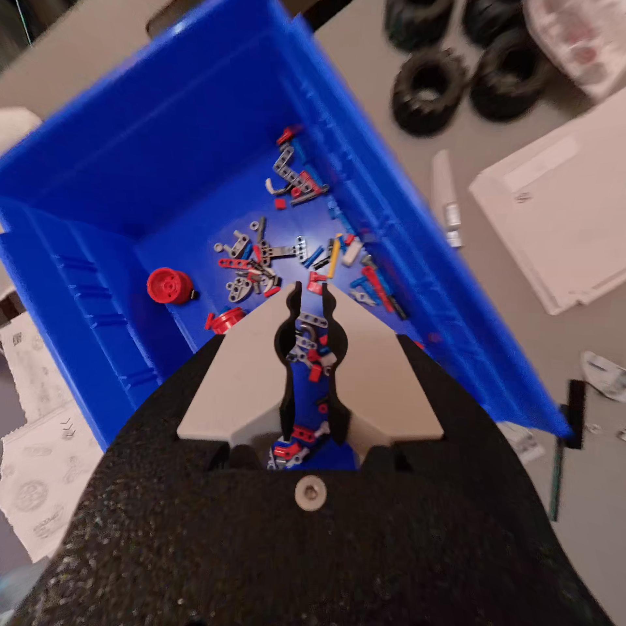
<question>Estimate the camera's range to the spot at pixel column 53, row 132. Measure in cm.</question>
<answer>around 15.1 centimeters</answer>
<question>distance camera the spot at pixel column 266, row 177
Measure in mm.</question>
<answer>around 237 millimeters</answer>
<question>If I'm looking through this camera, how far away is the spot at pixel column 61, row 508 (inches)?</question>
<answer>around 7.5 inches</answer>
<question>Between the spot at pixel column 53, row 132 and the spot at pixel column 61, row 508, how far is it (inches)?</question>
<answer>around 9.9 inches</answer>
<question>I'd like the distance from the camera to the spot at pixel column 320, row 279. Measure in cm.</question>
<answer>around 22.9 centimeters</answer>
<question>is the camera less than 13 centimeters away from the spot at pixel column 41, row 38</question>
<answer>no</answer>
